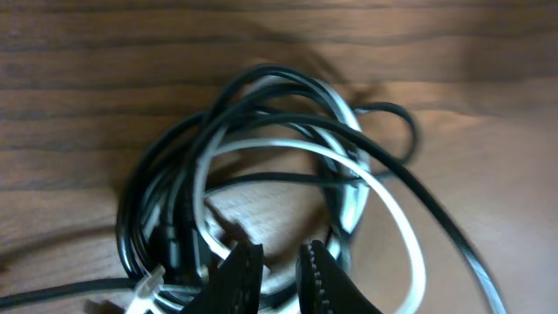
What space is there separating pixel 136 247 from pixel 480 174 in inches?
8.02

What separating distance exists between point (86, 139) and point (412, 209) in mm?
170

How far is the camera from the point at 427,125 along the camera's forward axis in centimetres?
16.2

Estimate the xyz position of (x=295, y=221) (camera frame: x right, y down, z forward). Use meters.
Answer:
(0.007, 0.032, 0.143)

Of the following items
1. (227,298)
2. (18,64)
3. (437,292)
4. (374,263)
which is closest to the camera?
(227,298)

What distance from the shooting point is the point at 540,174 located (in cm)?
20.6

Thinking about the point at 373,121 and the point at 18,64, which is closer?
the point at 18,64

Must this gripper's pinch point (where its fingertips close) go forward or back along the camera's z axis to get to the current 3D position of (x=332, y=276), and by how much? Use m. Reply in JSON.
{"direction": "back", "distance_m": 0.027}

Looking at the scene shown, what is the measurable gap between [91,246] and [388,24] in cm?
16.9

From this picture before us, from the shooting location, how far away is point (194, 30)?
0.113m

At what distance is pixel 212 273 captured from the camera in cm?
12.2

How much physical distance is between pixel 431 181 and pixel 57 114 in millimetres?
187

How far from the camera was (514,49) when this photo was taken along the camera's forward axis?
174 mm

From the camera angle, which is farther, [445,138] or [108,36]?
[445,138]

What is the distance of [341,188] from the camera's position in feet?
0.444

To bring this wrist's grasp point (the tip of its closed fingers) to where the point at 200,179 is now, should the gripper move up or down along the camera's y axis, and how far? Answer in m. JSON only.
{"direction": "up", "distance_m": 0.025}

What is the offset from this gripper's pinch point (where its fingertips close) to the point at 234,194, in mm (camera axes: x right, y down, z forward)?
(-20, -17, 34)

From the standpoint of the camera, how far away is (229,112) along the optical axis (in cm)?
11.4

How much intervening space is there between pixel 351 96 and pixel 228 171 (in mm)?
71

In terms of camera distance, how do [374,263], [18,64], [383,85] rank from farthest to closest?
1. [374,263]
2. [383,85]
3. [18,64]

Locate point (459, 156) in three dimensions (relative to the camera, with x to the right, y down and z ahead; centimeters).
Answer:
(11.0, 0.0, 17.5)

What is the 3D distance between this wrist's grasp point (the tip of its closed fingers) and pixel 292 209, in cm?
4.7

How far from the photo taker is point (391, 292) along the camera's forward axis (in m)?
0.176

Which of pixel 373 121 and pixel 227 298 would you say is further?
pixel 373 121

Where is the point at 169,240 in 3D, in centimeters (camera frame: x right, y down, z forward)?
(-4.5, 3.3, 11.3)

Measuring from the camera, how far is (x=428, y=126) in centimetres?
16.2
